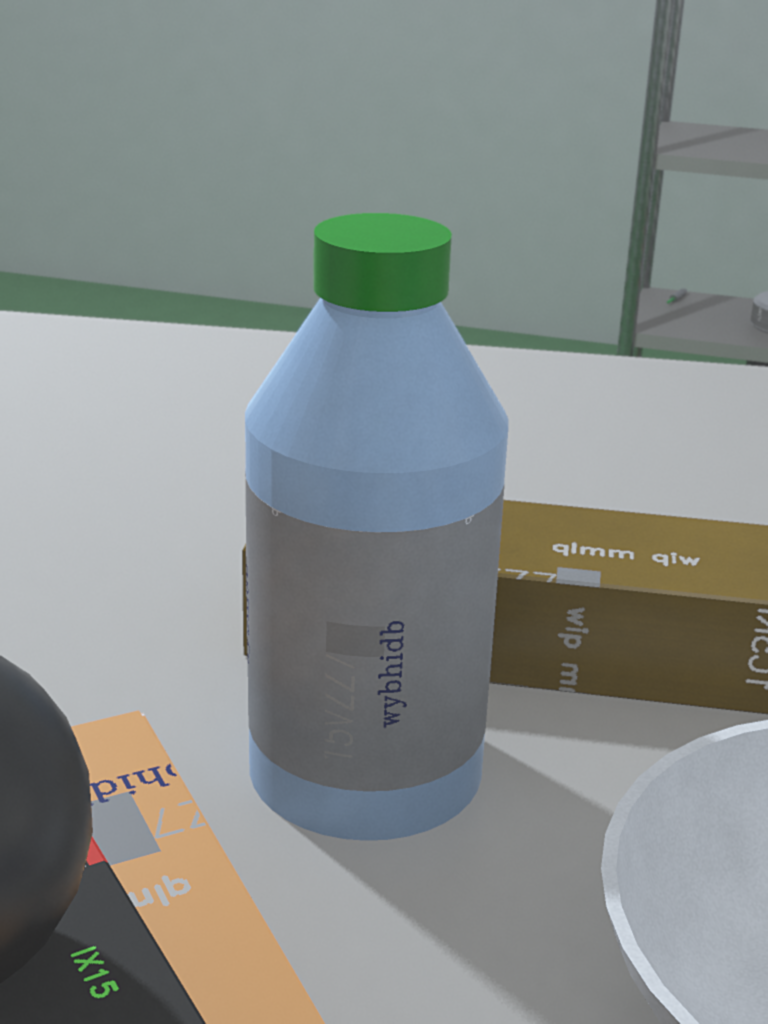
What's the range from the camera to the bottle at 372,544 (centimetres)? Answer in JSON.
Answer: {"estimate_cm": 32.0}
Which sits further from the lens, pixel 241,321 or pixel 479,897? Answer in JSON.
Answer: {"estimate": "pixel 241,321"}
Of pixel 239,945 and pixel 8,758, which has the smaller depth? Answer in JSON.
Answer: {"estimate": "pixel 8,758"}
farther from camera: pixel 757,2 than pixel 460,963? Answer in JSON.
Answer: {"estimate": true}
